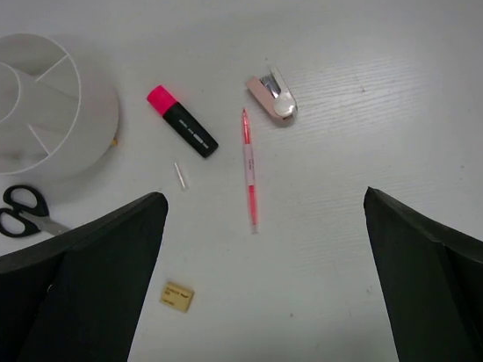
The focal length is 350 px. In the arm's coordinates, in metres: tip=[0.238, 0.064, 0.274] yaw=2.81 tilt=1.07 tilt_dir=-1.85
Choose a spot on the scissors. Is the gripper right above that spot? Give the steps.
Scissors: at (33, 217)
Where the gripper would land: (296, 213)
Error right in the image ≈ -0.320 m
Error up in the image ≈ 0.000 m
Image right, in the arm's axes = (cos(yaw), sin(yaw)) = (cos(2.81), sin(2.81)) = (-0.946, 0.326)
Image up, in the arm's axes = (-sin(yaw), cos(yaw)) = (-0.326, -0.946)
Move = error right × image right + error up × image up = -0.320 × (-0.946, 0.326) + 0.000 × (-0.326, -0.946) = (0.303, -0.104) m
Target = tip + move = (0.238, 0.064) + (0.303, -0.104) = (0.541, -0.040) m
Length of the move = √(0.303² + (-0.104)²) = 0.320 m
Lined up (within 0.02 m)? 0.320 ≥ 0.02, so no
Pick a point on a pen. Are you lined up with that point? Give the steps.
Pen: at (248, 153)
Where the gripper would land: (296, 213)
Error right in the image ≈ -0.054 m
Error up in the image ≈ 0.070 m
Image right, in the arm's axes = (cos(yaw), sin(yaw)) = (cos(2.81), sin(2.81)) = (-0.946, 0.326)
Image up, in the arm's axes = (-sin(yaw), cos(yaw)) = (-0.326, -0.946)
Move = error right × image right + error up × image up = -0.054 × (-0.946, 0.326) + 0.070 × (-0.326, -0.946) = (0.028, -0.084) m
Target = tip + move = (0.238, 0.064) + (0.028, -0.084) = (0.266, -0.020) m
Length of the move = √(0.028² + (-0.084)²) = 0.089 m
Lined up (within 0.02 m)? 0.089 ≥ 0.02, so no
